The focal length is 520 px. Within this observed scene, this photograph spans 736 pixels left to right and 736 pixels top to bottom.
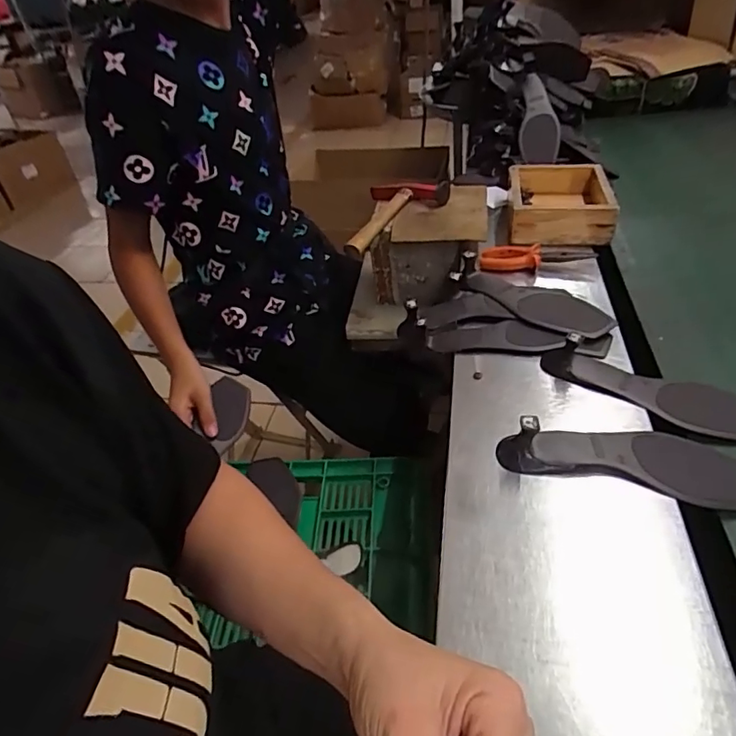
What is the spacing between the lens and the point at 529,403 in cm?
56.5

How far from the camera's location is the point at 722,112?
1.421 m

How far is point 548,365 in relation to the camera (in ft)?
1.983

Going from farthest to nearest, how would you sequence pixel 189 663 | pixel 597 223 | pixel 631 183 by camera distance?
1. pixel 631 183
2. pixel 597 223
3. pixel 189 663

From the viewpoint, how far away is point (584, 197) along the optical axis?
92.6 centimetres

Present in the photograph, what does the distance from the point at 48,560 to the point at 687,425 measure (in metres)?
0.547

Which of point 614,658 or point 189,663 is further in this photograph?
point 614,658

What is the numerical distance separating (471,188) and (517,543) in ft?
2.389

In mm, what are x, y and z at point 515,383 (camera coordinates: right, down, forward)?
(167, 17, 591)

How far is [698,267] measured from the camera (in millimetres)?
821

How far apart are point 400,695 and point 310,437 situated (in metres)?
1.319

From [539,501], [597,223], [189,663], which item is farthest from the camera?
[597,223]

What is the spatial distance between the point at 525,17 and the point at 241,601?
1.349 meters

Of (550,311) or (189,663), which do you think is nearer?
(189,663)

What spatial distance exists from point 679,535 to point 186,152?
2.576 ft

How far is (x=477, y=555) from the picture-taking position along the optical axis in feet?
1.424

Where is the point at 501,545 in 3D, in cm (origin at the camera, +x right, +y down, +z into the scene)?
(11.2, 14.9, 43.8)

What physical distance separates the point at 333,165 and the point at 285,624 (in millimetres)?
1513

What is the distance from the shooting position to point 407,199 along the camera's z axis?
0.922 m

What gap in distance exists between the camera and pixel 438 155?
1.640 metres

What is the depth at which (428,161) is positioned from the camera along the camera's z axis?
64.36 inches

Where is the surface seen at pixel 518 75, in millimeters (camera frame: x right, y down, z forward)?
(317, -618, 1105)
